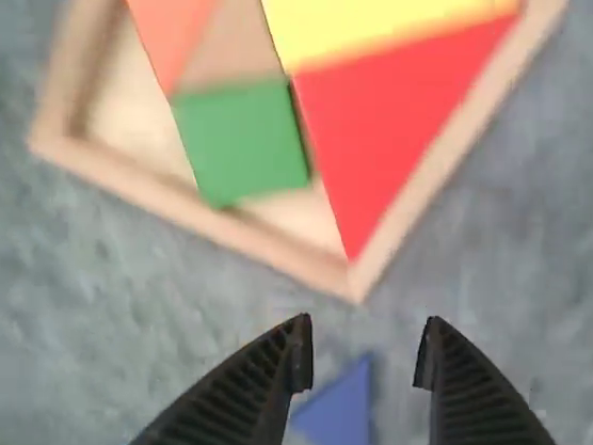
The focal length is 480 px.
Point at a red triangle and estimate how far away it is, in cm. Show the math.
Position in the image: (375, 109)
Endpoints: (329, 67), (433, 137)
Span in the image = sqrt((433 - 329)^2 + (137 - 67)^2) = 125 px
Physical span ≈ 3.8 cm
Depth = focal length * physical span / span in the image = 480 * 3.8 / 125 = 14.6 cm
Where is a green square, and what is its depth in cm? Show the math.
Position in the image: (238, 128)
Endpoints: (186, 154), (297, 128)
Span in the image = sqrt((297 - 186)^2 + (154 - 128)^2) = 114 px
Physical span ≈ 3.7 cm
Depth = focal length * physical span / span in the image = 480 * 3.7 / 114 = 15.6 cm
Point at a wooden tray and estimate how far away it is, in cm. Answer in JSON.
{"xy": [105, 125], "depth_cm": 16.0}
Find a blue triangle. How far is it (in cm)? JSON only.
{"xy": [333, 418], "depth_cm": 20.2}
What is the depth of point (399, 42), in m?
0.140
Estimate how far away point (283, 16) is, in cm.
13.7
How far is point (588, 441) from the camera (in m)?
0.212
